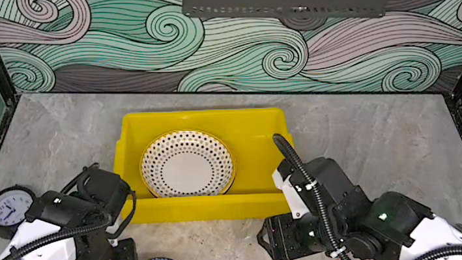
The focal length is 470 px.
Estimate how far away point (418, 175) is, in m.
1.079
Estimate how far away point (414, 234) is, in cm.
52.4
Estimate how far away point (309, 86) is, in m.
1.266
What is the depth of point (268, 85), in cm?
124.4
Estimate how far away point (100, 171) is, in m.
0.671
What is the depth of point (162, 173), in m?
1.028
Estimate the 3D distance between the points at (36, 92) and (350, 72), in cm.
82.9
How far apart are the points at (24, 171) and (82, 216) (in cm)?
58.8
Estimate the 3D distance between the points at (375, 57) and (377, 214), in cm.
73.6
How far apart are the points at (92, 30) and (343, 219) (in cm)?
78.8
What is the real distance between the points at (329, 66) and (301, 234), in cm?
64.9
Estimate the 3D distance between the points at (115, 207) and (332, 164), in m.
0.308
